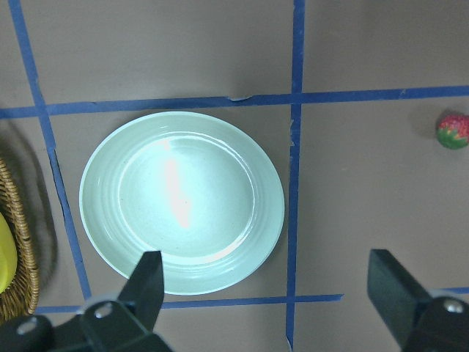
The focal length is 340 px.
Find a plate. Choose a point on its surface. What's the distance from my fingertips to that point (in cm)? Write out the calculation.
Where the fingertips would meet: pixel (264, 258), depth ~ 15.9 cm
Plate: pixel (178, 183), depth ~ 34.2 cm
Ahead = object depth - fingertip depth = 34.2 - 15.9 = 18.3 cm
Right of the fingertips ~ -7.3 cm
Down from the fingertips ~ -3.0 cm
Distance = sqrt(ahead**2 + right**2 + down**2) = sqrt(18.3**2 + (-7.3)**2 + (-3.0)**2) = 19.9 cm
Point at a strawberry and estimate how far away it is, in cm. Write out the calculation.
Location: (453, 127)
Edge pixels: (452, 115), (452, 149)
Apparent size = 149 - 115 = 34 px
Actual size ~ 3.1 cm
Depth = focal length * actual size / apparent size = 340 * 3.1 / 34 = 31.0 cm
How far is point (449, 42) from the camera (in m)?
0.303
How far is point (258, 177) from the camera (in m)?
0.334
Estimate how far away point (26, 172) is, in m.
0.340
